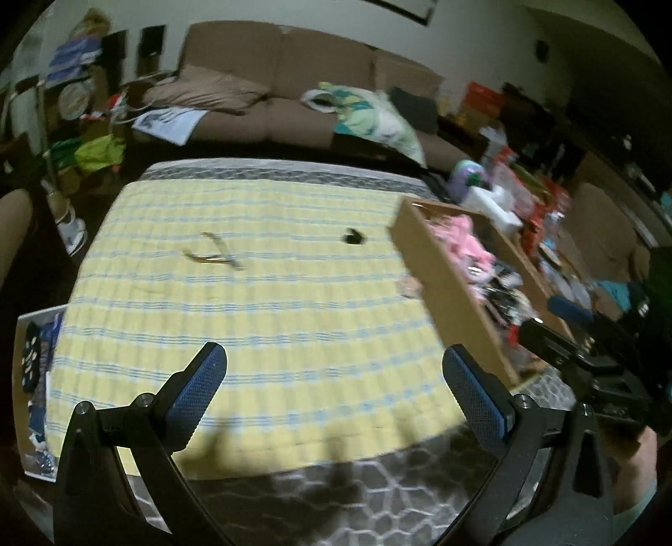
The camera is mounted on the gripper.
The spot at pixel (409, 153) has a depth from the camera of 110.3cm.
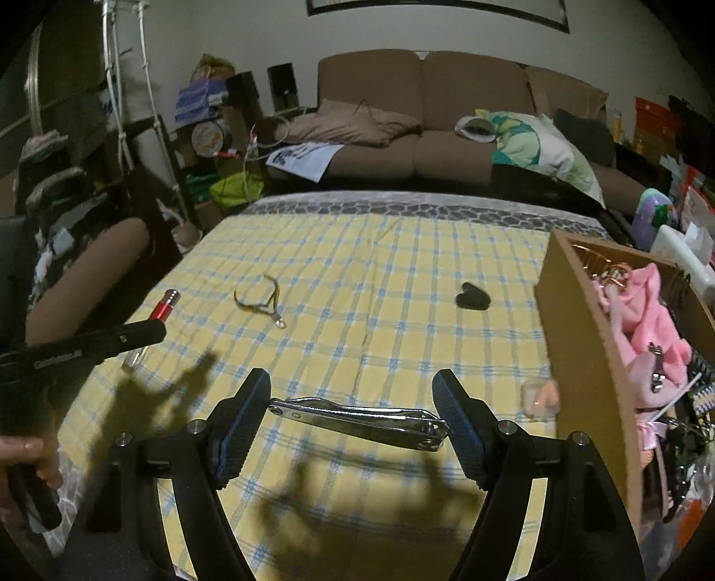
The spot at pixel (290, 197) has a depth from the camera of 58.2cm.
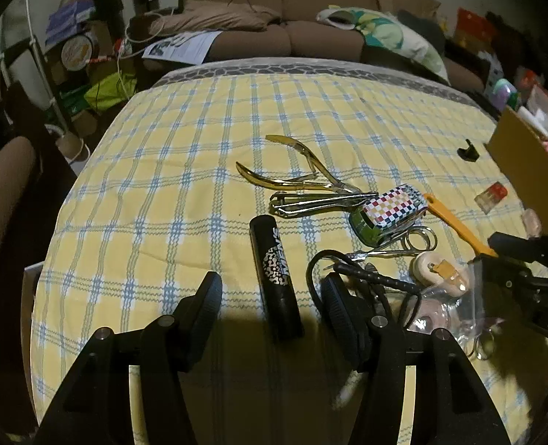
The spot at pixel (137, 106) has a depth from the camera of 25.5cm.
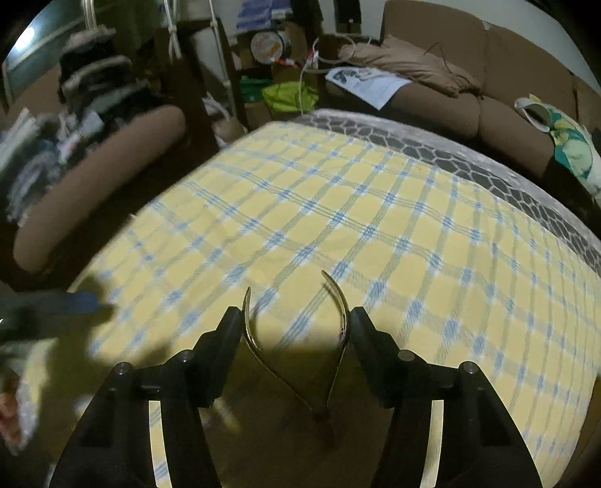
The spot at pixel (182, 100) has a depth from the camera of 56.4cm.
